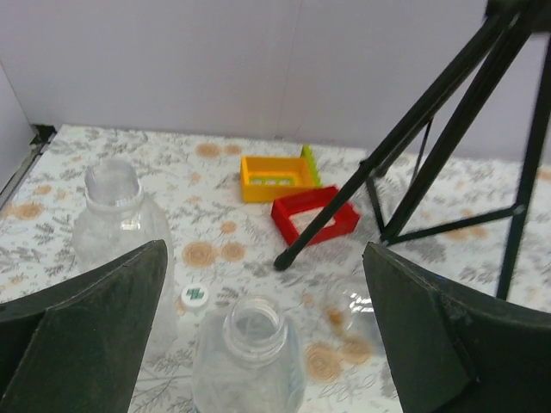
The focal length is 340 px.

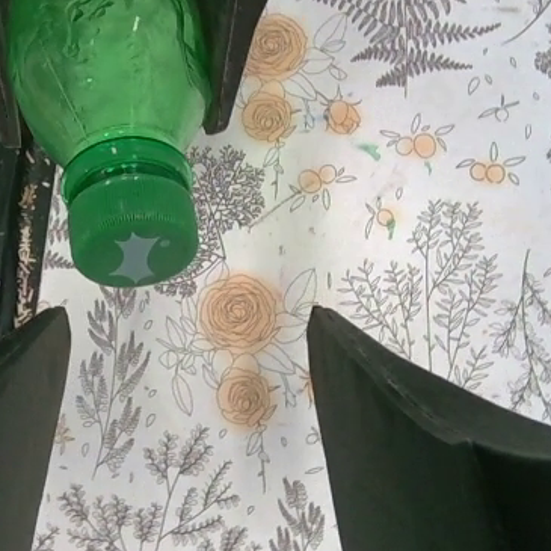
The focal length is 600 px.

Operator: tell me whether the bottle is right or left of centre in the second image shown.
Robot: left
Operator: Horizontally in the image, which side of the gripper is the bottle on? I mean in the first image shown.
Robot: left
